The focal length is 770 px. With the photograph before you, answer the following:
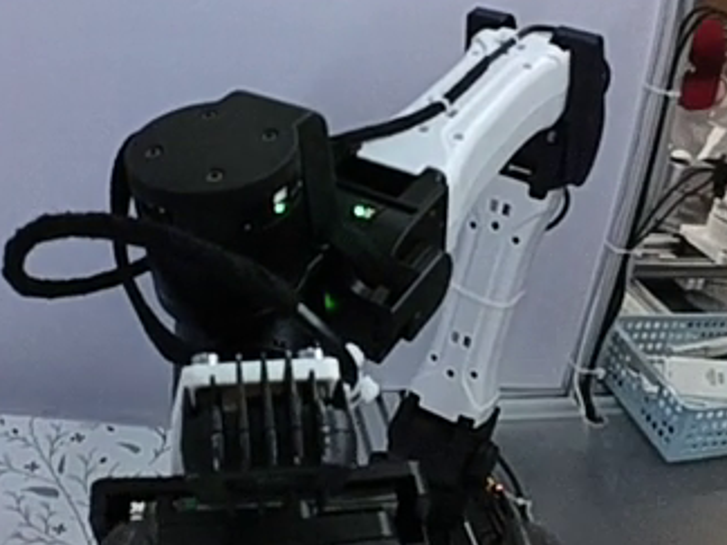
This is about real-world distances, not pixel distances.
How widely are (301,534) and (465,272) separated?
1.210 ft

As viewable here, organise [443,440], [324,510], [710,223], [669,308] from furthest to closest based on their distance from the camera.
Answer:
[710,223], [669,308], [443,440], [324,510]

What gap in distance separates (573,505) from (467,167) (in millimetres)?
476

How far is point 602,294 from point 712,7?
34.3 centimetres

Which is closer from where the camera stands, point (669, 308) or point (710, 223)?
point (669, 308)

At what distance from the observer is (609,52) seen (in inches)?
29.07

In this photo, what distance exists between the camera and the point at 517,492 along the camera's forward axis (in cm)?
73.1

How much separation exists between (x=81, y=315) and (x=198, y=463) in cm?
65.8

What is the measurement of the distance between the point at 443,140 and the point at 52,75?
1.423ft

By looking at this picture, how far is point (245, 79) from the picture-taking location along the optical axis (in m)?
0.68

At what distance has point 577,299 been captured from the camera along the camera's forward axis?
86.0 centimetres

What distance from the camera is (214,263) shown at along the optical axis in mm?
228

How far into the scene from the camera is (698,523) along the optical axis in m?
0.71

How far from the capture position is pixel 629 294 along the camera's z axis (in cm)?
120.5

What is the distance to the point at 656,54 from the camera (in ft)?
2.44

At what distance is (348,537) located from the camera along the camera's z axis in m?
0.21

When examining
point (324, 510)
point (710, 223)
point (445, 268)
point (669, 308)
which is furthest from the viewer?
point (710, 223)

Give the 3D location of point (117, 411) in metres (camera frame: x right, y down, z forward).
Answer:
(-0.268, 0.158, 0.810)

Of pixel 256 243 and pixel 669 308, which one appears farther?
pixel 669 308

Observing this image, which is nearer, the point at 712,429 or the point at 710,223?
the point at 712,429

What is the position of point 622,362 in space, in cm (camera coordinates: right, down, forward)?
(31.0, 11.3, 88.6)

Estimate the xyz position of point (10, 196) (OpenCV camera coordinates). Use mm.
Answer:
(-342, -68, 685)

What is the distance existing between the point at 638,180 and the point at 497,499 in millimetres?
368
